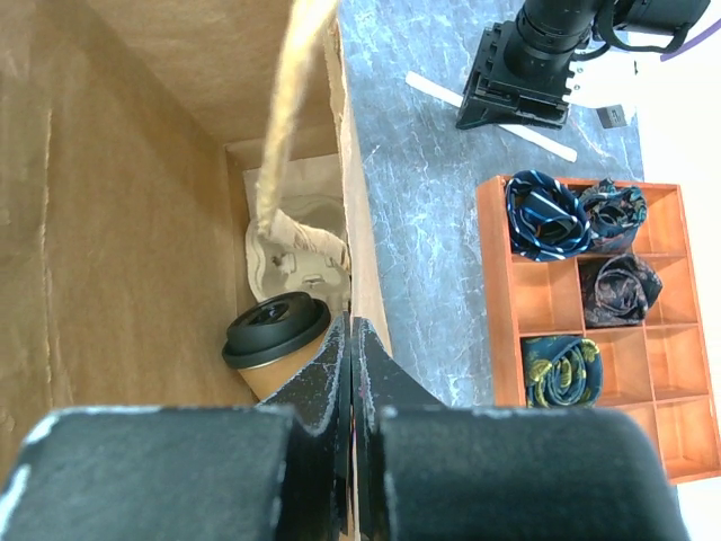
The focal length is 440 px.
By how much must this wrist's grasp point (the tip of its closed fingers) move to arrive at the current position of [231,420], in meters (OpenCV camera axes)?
(-0.008, -0.009, -0.115)

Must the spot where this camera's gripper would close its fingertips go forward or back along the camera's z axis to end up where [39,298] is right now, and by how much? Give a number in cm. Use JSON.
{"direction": "forward", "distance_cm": 3.1}

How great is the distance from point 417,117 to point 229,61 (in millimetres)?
286

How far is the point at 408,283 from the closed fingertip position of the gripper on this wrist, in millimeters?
338

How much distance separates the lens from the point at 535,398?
0.448 metres

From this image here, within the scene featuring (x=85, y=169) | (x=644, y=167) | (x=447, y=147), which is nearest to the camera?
(x=85, y=169)

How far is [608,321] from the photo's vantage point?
475 millimetres

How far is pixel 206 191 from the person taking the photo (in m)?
0.341

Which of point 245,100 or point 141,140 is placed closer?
point 141,140

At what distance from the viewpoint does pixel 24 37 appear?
186 mm

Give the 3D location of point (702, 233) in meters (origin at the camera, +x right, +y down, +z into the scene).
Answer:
(0.423, -0.046, 0.535)

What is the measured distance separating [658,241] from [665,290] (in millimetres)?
63

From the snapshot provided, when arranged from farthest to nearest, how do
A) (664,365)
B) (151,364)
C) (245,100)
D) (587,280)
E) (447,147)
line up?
(664,365) → (447,147) → (587,280) → (245,100) → (151,364)

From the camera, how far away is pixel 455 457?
1.26 inches

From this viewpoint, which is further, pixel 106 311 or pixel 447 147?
pixel 447 147

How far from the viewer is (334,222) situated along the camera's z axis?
418 mm

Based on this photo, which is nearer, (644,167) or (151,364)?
(151,364)

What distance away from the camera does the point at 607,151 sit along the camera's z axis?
58.5cm

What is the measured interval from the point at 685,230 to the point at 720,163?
84 millimetres

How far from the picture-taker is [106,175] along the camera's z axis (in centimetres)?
23.0

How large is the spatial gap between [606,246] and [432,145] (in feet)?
0.724

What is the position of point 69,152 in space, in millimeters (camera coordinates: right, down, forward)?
(-136, -56, 206)

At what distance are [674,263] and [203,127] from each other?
1.863 feet

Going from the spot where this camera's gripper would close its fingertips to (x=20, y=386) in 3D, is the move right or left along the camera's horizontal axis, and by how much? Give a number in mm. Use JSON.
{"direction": "left", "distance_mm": 124}

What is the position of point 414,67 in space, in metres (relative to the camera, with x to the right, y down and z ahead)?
(0.066, -0.244, 0.524)

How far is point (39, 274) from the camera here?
7.14 inches

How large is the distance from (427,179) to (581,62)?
186 mm
